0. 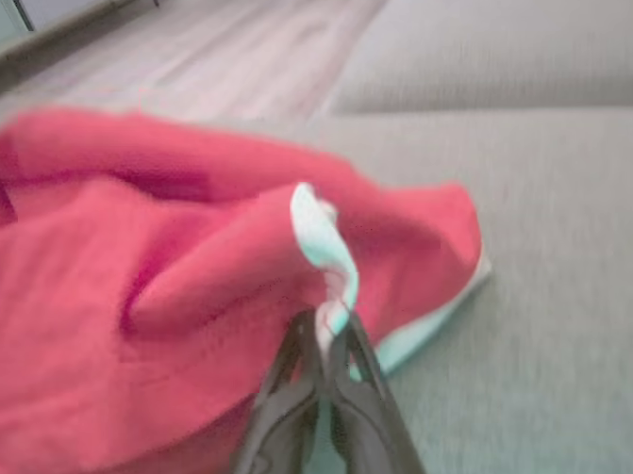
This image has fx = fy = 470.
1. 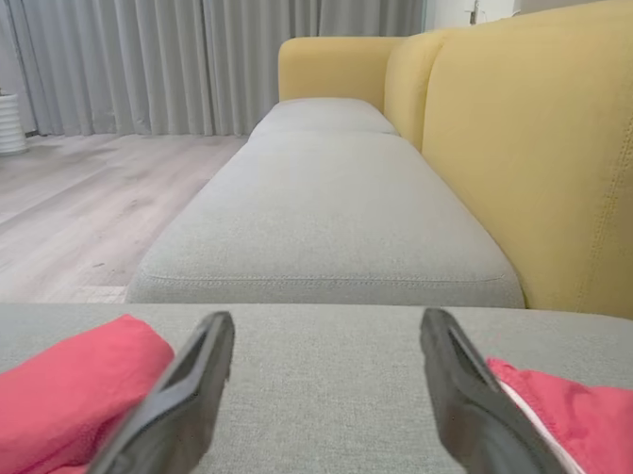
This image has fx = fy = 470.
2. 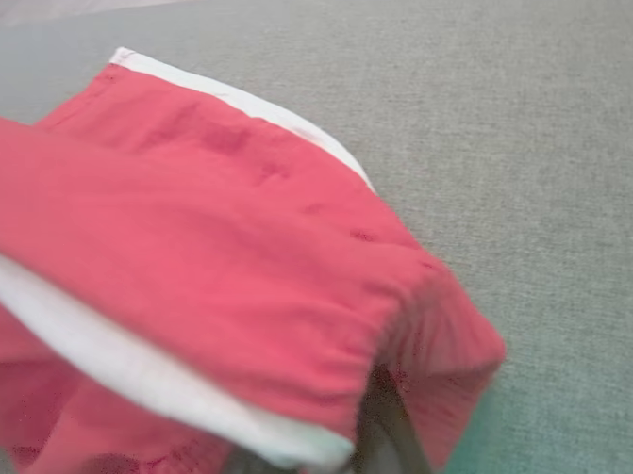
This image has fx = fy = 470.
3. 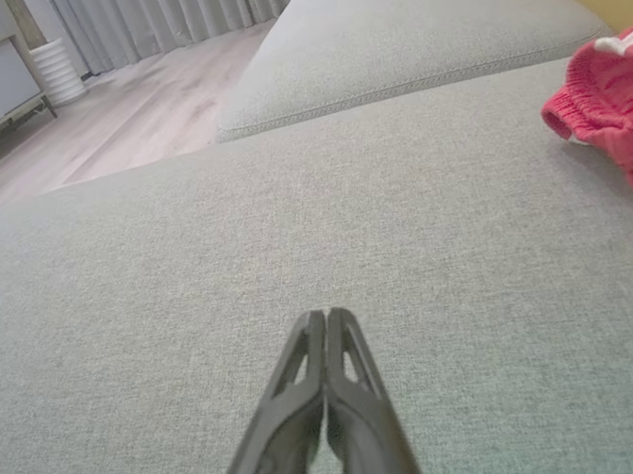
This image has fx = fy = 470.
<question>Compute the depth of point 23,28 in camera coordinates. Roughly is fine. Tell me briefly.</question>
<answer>3115mm, roughly.</answer>
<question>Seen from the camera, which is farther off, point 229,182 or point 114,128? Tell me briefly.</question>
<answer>Point 114,128 lies farther out.</answer>
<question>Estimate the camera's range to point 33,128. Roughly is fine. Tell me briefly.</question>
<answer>Looks like 2886mm.</answer>
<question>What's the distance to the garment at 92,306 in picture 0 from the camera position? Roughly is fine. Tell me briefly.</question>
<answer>Estimated at 109mm.</answer>
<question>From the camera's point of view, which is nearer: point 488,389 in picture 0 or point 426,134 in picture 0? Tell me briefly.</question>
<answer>Closer: point 488,389 in picture 0</answer>
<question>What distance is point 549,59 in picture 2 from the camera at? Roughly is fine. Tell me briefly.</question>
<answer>That's 233mm.</answer>
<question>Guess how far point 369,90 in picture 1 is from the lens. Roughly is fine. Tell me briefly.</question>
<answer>Maybe 2739mm.</answer>
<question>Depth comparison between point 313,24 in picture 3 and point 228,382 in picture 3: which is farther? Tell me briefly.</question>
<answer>It would be point 313,24 in picture 3.</answer>
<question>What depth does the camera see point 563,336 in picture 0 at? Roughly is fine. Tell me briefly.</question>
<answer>Somewhere near 154mm.</answer>
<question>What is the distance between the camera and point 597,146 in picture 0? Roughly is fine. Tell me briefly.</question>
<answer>I'd estimate 251mm.</answer>
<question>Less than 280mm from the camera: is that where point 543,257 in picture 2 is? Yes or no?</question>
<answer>yes</answer>
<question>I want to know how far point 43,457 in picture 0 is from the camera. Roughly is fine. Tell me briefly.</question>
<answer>It's 97mm away.</answer>
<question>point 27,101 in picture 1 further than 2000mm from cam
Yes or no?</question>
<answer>yes</answer>
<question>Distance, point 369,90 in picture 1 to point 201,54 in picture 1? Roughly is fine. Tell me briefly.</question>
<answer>Roughly 1535mm in a straight line.</answer>
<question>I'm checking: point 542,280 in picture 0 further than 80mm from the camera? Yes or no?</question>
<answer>yes</answer>
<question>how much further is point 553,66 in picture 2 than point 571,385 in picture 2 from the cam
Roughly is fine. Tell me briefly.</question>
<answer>Point 553,66 in picture 2 is farther by 89mm.</answer>
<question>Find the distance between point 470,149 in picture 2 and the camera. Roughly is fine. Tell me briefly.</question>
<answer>Maybe 206mm.</answer>
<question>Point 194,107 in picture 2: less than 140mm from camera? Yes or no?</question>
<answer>no</answer>
